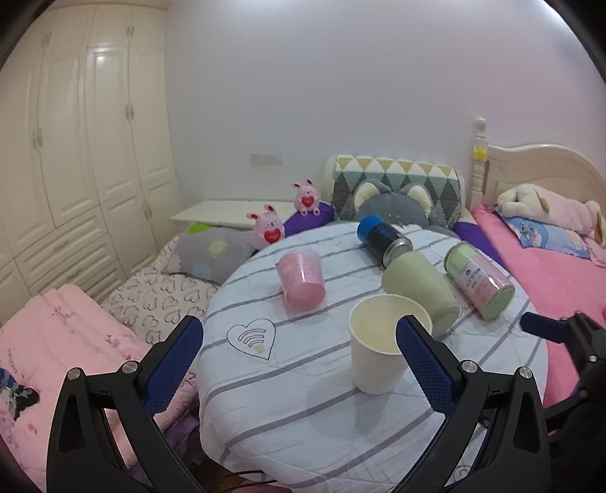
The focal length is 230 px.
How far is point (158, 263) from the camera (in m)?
1.270
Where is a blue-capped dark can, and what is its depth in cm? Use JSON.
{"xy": [383, 237], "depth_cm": 38.4}
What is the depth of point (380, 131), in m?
1.084
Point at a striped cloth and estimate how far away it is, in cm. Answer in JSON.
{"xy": [303, 410], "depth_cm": 18.6}
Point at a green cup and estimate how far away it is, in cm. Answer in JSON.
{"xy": [420, 294], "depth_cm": 24.6}
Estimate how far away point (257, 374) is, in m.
0.226
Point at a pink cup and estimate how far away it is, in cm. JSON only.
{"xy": [301, 279], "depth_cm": 30.1}
